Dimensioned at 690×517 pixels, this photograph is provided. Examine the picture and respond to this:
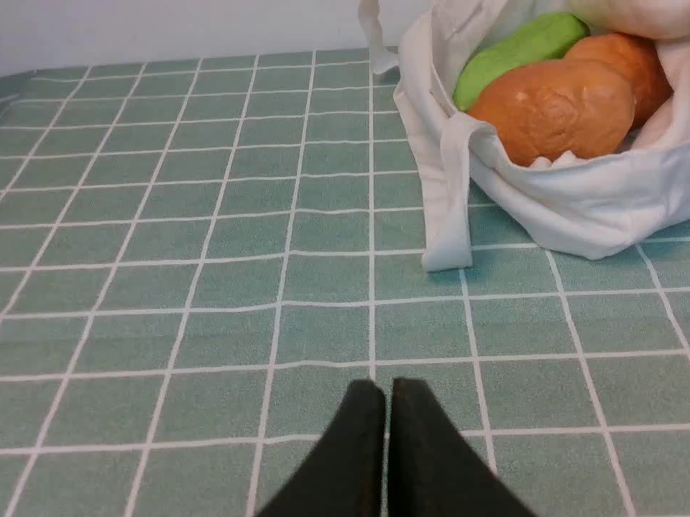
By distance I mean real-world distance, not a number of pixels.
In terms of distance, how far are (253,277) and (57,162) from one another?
0.189 metres

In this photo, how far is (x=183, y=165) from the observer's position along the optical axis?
431 mm

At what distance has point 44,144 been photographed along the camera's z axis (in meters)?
0.463

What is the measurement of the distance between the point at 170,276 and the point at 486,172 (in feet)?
0.576

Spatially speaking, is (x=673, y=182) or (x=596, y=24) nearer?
(x=673, y=182)

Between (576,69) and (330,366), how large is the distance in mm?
197

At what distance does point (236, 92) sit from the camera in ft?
1.651

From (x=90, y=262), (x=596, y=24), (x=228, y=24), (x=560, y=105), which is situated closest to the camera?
(x=560, y=105)

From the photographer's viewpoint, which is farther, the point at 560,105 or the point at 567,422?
the point at 560,105

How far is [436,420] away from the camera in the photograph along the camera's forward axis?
9.7cm

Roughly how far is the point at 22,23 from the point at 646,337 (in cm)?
51.4

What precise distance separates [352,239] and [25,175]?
0.229 metres

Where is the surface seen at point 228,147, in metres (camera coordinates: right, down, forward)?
(-0.078, -0.075, 0.444)

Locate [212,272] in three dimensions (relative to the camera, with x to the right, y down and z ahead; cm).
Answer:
(-7.0, 0.8, 34.9)

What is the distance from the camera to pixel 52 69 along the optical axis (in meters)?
0.558

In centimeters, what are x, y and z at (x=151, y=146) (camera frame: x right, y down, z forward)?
(-13.2, -7.6, 45.2)

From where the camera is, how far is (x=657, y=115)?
359mm

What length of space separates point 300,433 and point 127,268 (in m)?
0.148

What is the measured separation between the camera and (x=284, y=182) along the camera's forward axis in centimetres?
40.8

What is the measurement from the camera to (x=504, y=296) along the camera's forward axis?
1.042ft

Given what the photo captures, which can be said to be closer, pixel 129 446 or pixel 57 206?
pixel 129 446

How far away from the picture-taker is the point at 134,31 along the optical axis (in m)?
0.540

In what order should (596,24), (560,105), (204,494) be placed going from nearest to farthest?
(204,494) < (560,105) < (596,24)
